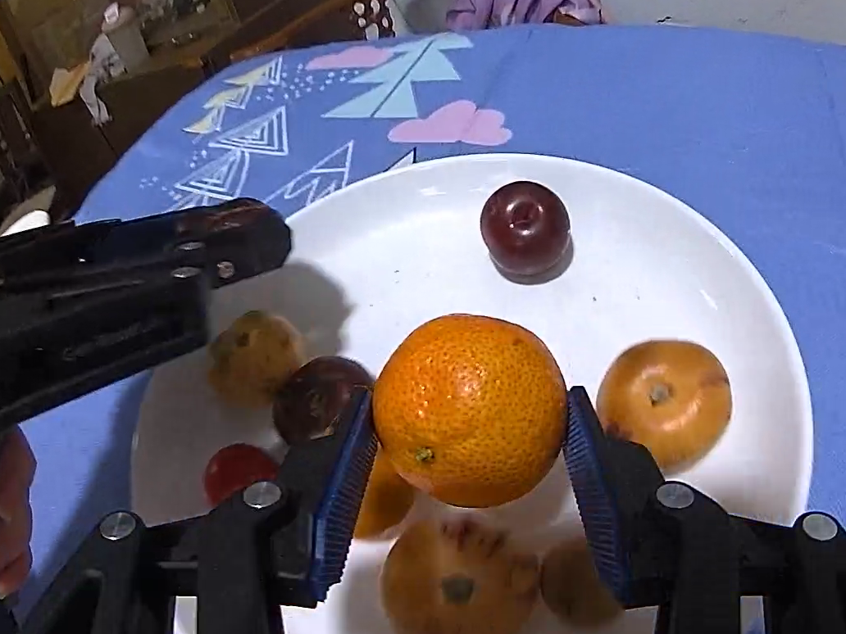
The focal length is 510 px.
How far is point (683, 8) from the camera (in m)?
1.011
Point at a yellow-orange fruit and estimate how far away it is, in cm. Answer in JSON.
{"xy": [666, 402], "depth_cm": 13.9}
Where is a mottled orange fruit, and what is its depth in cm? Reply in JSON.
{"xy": [457, 590], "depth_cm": 11.6}
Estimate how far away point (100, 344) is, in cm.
8.7
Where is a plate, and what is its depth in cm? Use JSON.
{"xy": [739, 271], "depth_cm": 17.4}
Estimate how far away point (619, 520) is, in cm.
7.1
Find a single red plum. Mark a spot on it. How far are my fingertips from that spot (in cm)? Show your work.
Where the fingertips would meet: pixel (475, 411), depth: about 12.9 cm
Single red plum: pixel (524, 226), depth: about 20.6 cm
Forward = object depth - fingertip depth = 20.6 - 12.9 = 7.7 cm
Right of the fingertips: about 2.0 cm
Down from the fingertips: about -5.5 cm
Total distance = sqrt(forward^2 + right^2 + down^2) = sqrt(7.7^2 + 2.0^2 + (-5.5)^2) = 9.7 cm
